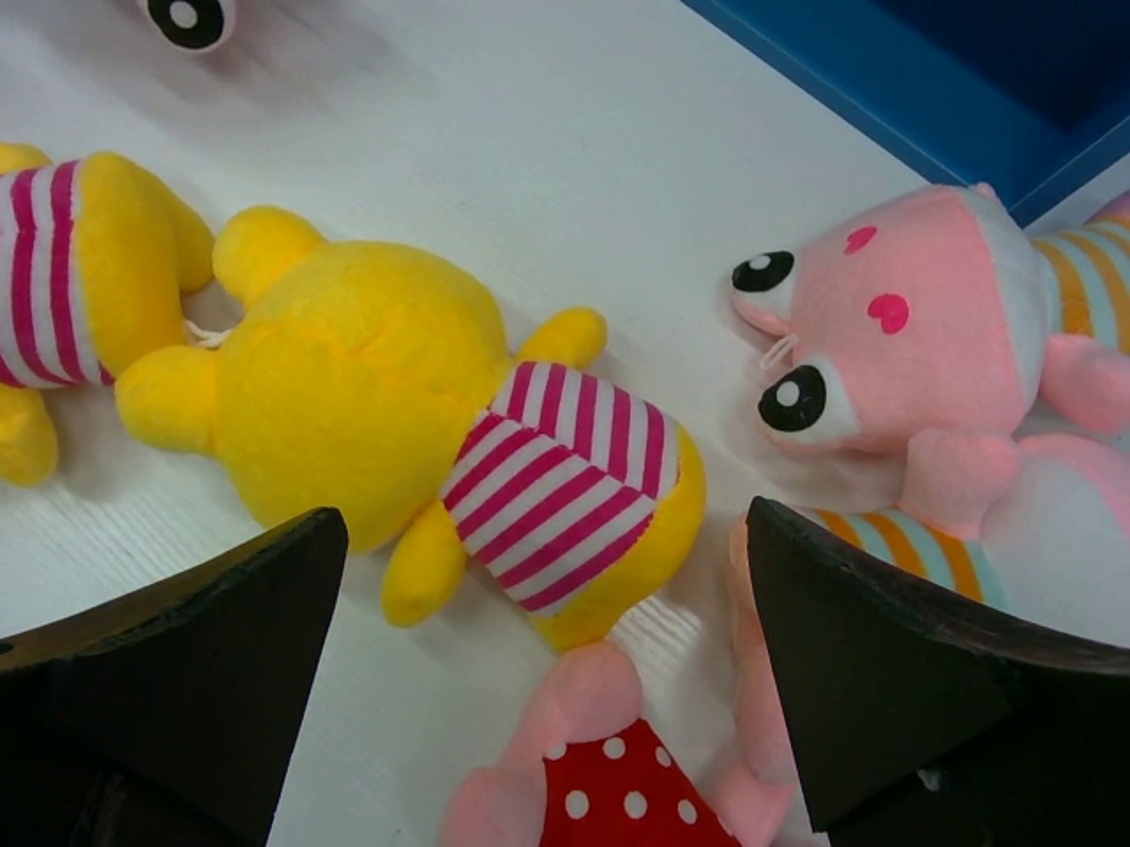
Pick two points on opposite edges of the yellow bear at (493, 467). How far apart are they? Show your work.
True span ≈ 19.6 cm
Opposite edges: (216, 266), (657, 586)
Span in the image = √((657 - 216)² + (586 - 266)²) = 545 px
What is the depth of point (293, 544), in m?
0.122
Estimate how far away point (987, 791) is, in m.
0.065
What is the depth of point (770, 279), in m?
0.297
